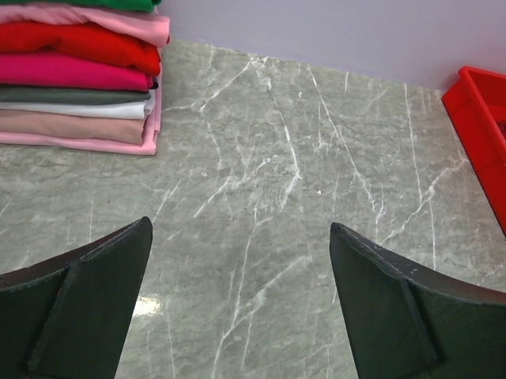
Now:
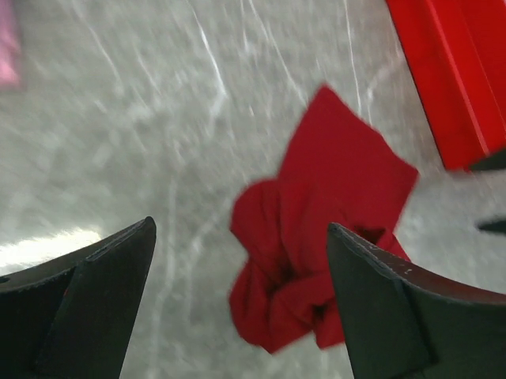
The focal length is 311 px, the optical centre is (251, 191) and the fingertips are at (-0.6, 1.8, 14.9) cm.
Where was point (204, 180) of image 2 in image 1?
[274, 243]
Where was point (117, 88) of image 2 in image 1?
[218, 164]
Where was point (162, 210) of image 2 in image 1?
[238, 262]
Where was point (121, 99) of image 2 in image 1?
[220, 172]
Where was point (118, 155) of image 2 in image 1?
[211, 212]
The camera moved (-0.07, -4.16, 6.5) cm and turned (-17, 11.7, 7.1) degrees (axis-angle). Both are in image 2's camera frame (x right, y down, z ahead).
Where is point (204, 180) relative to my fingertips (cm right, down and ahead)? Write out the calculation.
Match in image 1: (274, 243)
Lens distortion: small
Without the rotation = (274, 243) rotated by (17, -11.7, -7.1) degrees = (210, 151)
Parallax in y = 151 - 180 = -29 px
Pixels from centre = 151 - 191 = -40 px
Depth = (focal length * move down - pixels from centre * move ahead) / parallax = (311 * (-4.16) - (-40) * 6.5) / (-29) = (-1293.76 - (-260)) / (-29) = -1033.76 / (-29) = 35.6 cm
Right of the camera = (x - centre x) * depth / focal length = (204 - 251) * 35.6 / 311 = -5.4 cm
Down from the camera = (y - centre y) * depth / focal length = (180 - 191) * 35.6 / 311 = -1.3 cm
Offset = (right, down, depth) - fingertips = (-5.4, -1.3, 35.6) - (-0.6, 1.8, 14.9) = (-4.8, -3.1, 20.7) cm
If I closed now, would that point be between the fingertips? no
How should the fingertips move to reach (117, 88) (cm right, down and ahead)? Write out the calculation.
Match in image 1: (218, 164)
Lens distortion: small, but the point shifts too little to triangulate reliably
Depth by eye ~ 33.7 cm
Right of the camera ~ -14.7 cm
Down from the camera ~ -11.3 cm
Offset = (right, down, depth) - fingertips = (-14.7, -11.3, 33.7) - (-0.6, 1.8, 14.9) = (-14.1, -13.1, 18.8) cm
If I closed now, would that point be between the fingertips? no
